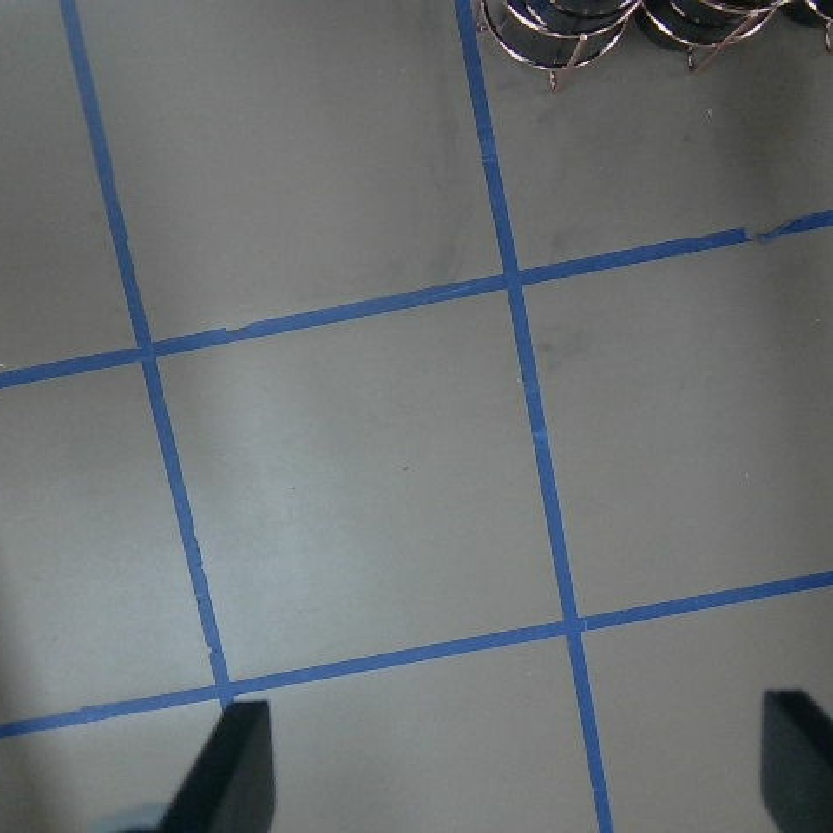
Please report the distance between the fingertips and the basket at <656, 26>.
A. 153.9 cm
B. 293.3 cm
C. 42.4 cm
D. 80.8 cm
C
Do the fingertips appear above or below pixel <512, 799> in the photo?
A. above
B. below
A
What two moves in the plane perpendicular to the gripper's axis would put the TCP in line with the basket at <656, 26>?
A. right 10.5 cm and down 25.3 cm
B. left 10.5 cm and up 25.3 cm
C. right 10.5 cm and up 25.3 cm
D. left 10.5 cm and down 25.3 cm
C
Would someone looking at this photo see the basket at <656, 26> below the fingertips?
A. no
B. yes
A
